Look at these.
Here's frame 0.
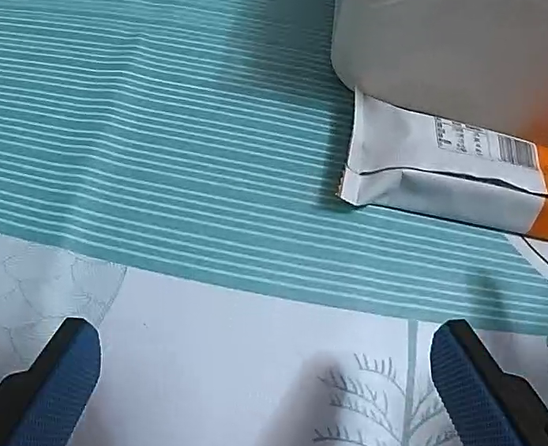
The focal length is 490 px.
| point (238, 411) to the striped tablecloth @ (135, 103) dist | 123 mm |
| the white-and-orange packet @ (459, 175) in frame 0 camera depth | 170 mm |
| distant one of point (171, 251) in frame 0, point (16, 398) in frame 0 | point (171, 251) in frame 0 |
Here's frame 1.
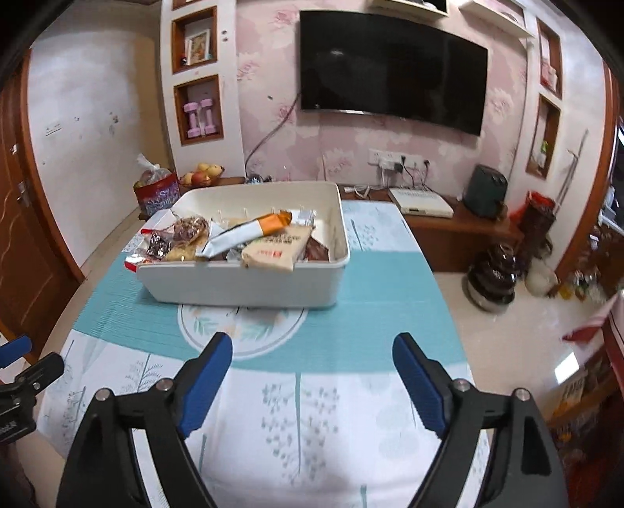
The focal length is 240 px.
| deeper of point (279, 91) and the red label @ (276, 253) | point (279, 91) |
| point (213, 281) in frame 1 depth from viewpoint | 281 mm |
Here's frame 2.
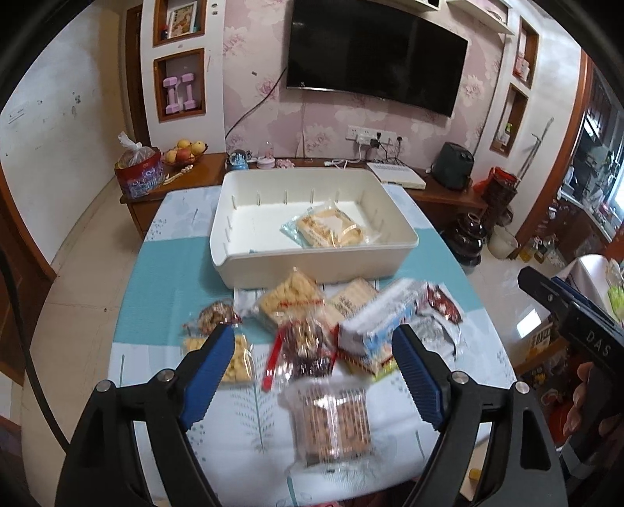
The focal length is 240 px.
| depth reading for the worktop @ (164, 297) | 353 mm |
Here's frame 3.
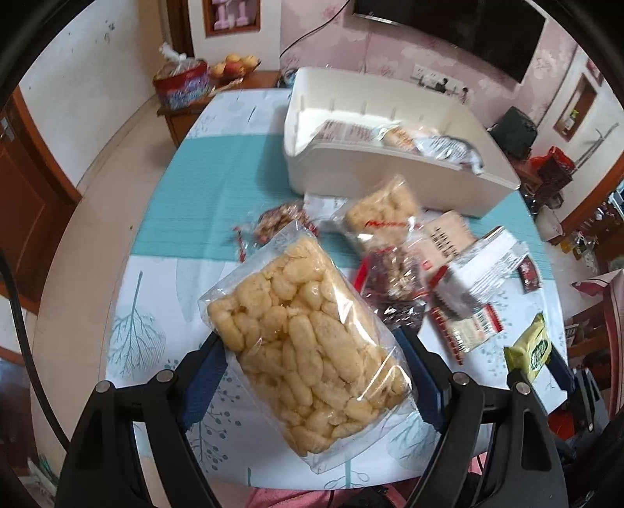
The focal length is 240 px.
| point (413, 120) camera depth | 394 mm |
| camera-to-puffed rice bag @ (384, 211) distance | 227 mm |
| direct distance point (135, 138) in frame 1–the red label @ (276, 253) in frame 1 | 2609 mm |
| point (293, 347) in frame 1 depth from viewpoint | 281 mm |
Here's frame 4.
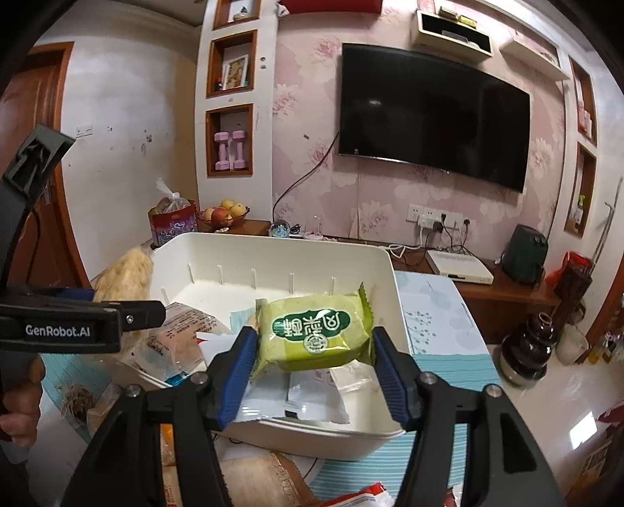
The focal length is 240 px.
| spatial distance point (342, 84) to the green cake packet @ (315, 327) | 1182 mm |
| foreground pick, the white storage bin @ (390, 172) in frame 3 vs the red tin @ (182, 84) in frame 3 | the white storage bin |
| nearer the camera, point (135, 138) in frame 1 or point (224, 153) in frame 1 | point (224, 153) in frame 1 |
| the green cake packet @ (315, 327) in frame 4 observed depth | 112 mm |
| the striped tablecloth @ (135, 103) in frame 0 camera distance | 186 mm |
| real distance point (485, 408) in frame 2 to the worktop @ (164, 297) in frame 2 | 430 mm |
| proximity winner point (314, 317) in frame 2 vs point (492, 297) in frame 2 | point (314, 317) in frame 2 |
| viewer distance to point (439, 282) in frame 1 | 1268 mm |
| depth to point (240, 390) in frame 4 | 83 mm |
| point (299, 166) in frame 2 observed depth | 1295 mm |
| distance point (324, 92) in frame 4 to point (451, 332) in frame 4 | 1180 mm |
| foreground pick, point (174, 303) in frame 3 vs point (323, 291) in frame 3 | point (323, 291) in frame 3 |
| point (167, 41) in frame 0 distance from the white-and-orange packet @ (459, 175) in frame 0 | 137 mm |
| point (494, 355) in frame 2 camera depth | 315 mm |
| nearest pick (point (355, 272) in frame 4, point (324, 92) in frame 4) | point (355, 272) in frame 4 |
